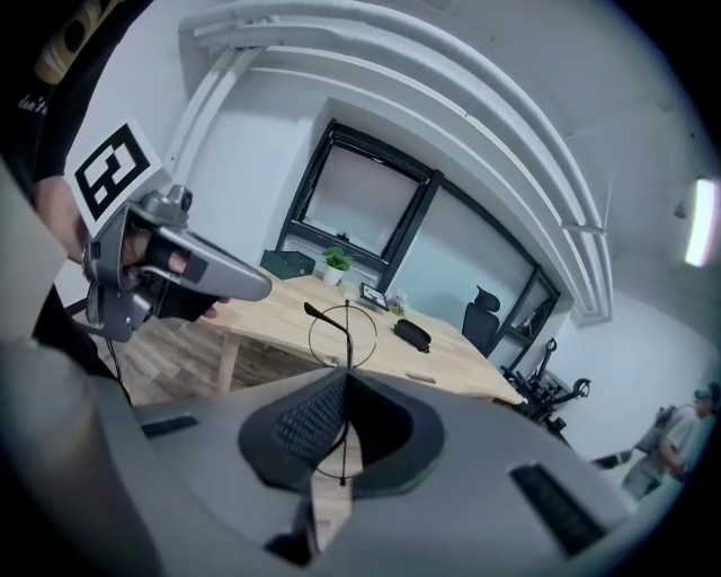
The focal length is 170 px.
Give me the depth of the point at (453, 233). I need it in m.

about 1.387 metres

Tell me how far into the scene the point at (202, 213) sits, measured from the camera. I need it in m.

about 0.870 metres

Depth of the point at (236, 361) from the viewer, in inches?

about 37.4 inches

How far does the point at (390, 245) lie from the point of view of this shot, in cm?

about 143.0 centimetres

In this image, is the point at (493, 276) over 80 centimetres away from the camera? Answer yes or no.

yes

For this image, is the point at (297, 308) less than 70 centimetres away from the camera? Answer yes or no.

yes

